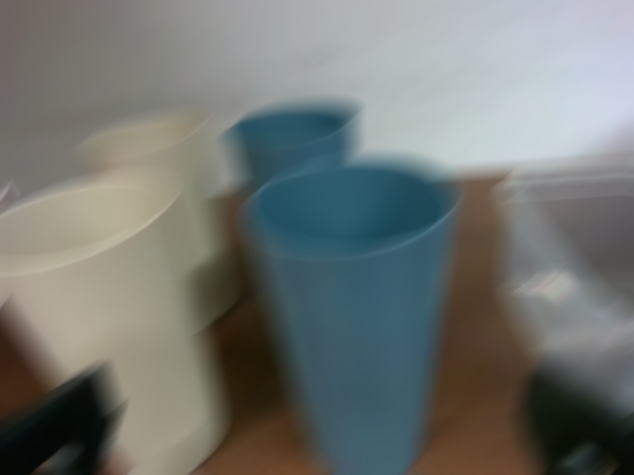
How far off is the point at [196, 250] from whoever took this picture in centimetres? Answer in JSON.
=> {"estimate_cm": 34.0}
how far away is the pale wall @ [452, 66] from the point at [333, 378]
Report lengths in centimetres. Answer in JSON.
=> {"estimate_cm": 47.9}
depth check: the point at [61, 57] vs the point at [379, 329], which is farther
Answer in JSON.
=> {"estimate": "point at [61, 57]"}
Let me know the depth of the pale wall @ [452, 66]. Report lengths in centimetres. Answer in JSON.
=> {"estimate_cm": 54.4}
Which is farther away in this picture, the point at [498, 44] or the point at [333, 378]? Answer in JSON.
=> {"estimate": "point at [498, 44]"}
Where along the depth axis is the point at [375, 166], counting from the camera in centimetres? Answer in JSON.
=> {"estimate_cm": 22.4}
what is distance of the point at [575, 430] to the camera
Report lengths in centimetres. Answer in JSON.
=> {"estimate_cm": 7.7}
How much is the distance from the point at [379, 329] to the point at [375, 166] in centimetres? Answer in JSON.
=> {"estimate_cm": 8.9}
